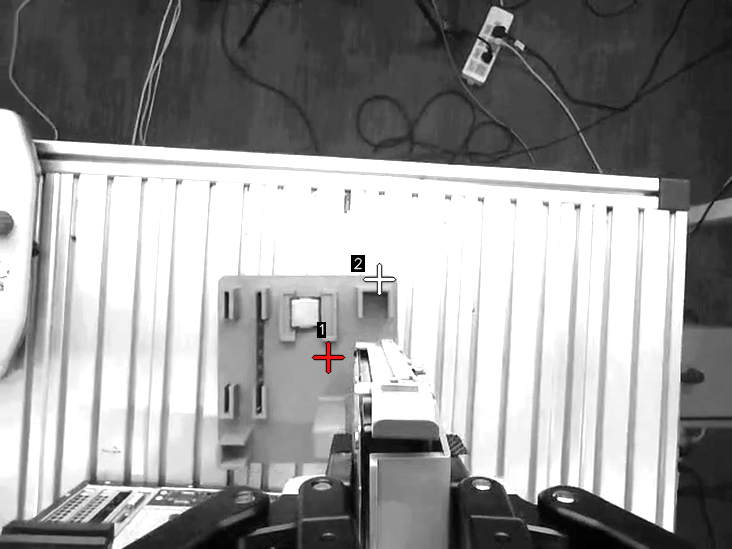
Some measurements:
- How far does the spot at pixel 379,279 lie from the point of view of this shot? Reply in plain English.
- Close to 531 mm.
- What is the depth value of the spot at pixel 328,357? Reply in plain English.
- It's about 526 mm away.
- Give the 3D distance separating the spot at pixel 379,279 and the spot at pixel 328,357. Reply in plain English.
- Around 107 mm.
